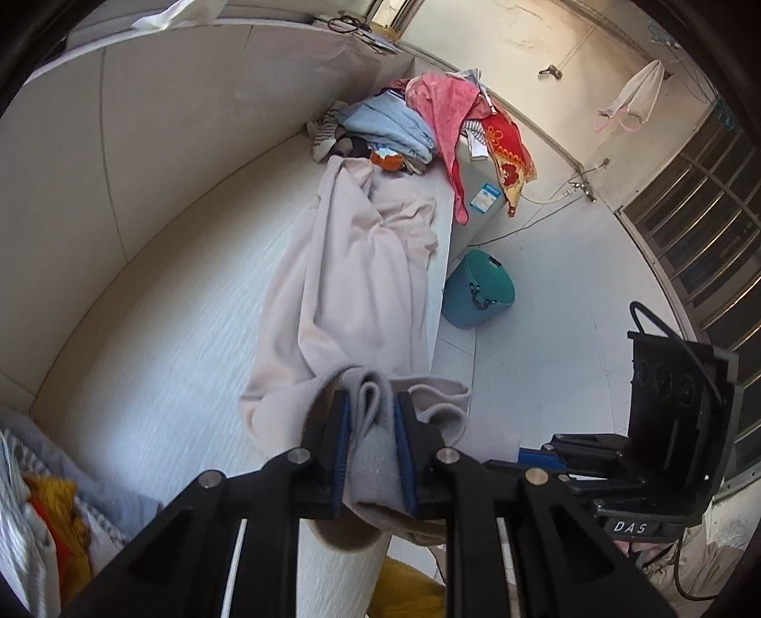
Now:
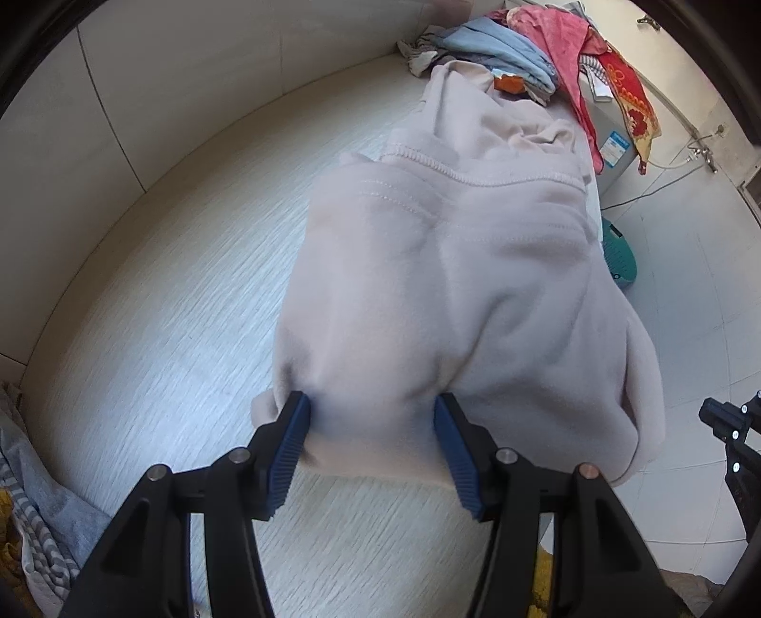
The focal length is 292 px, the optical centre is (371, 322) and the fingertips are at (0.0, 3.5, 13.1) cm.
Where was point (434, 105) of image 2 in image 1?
[325, 207]
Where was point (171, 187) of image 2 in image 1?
[150, 261]
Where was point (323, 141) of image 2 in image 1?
[252, 232]
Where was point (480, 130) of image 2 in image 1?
[350, 230]
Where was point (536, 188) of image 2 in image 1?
[378, 273]
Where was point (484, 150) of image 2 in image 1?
[350, 245]
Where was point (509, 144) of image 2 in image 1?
[369, 235]
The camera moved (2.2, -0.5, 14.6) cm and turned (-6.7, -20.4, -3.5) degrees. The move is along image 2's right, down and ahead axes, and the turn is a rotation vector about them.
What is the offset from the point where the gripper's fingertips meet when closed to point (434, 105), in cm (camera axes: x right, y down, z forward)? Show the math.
Same point in image 1: (325, 207)
Lens distortion: too large to triangulate
Depth by eye ≈ 21.1 cm
Right of the camera ≈ 5.9 cm
Down from the camera ≈ -20.1 cm
From the fingertips = (right, down, depth) − fingertips = (5.9, -20.1, 21.1) − (0.0, 3.5, 13.1) = (5.9, -23.6, 8.0) cm
Between the fingers? no
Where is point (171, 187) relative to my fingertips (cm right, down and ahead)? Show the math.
Same point in image 1: (150, 261)
Lens distortion: too large to triangulate
Depth by eye ≈ 19.2 cm
Right of the camera ≈ -17.5 cm
Down from the camera ≈ -11.9 cm
From the fingertips = (right, down, depth) − fingertips = (-17.5, -11.9, 19.2) − (0.0, 3.5, 13.1) = (-17.5, -15.4, 6.1) cm
Between the fingers? no
